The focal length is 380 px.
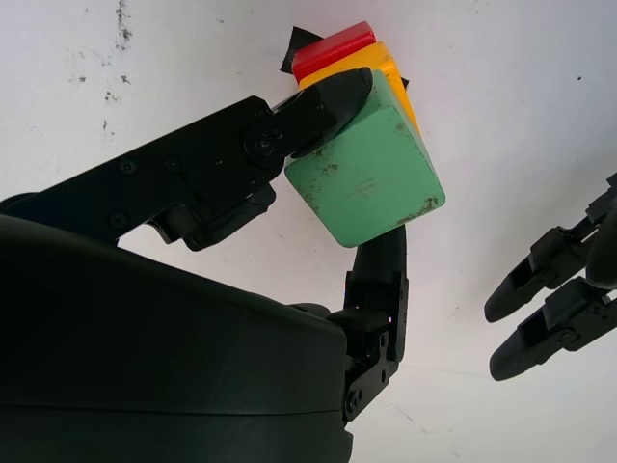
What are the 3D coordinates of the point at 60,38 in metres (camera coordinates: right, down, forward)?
(-0.172, -0.130, 0.251)

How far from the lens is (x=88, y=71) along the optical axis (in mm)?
264

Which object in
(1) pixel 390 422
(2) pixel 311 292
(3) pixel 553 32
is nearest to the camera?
(3) pixel 553 32

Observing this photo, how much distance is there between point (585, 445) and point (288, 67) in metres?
0.704

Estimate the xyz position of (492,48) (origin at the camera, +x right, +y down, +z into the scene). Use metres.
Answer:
(0.116, -0.122, 0.249)

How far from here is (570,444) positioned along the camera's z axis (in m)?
0.585

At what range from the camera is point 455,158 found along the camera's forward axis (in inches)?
11.72

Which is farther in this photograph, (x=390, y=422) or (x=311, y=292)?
(x=390, y=422)

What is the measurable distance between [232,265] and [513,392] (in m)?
0.408

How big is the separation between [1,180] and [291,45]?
274 mm

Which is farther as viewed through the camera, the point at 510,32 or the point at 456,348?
the point at 456,348

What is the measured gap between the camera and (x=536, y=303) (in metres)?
0.394

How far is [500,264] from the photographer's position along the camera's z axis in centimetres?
36.4

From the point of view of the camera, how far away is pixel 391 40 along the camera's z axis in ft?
0.813

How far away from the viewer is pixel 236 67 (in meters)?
0.259

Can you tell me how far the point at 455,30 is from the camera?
0.243 meters

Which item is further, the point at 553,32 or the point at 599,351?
the point at 599,351

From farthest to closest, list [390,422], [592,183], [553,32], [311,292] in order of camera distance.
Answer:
[390,422], [311,292], [592,183], [553,32]

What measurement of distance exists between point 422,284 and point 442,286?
0.071ft

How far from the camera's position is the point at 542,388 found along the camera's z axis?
1.619 feet

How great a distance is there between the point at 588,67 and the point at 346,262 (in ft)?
0.783

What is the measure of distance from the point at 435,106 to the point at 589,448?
636 millimetres

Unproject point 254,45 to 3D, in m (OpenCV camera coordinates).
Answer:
(-0.042, -0.125, 0.251)
